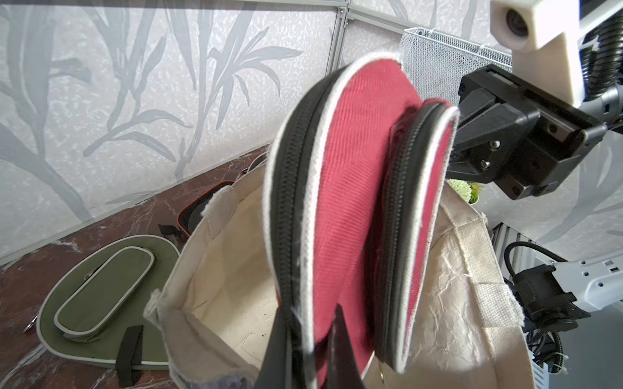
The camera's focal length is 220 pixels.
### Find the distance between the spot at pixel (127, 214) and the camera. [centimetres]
About 49.8cm.

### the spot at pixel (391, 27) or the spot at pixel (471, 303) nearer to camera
The spot at pixel (471, 303) is closest.

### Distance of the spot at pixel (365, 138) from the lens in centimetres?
7.8cm.

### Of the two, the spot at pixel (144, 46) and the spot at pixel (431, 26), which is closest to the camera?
The spot at pixel (144, 46), it seems.

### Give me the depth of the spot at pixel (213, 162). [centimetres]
I'd say 66.7cm.

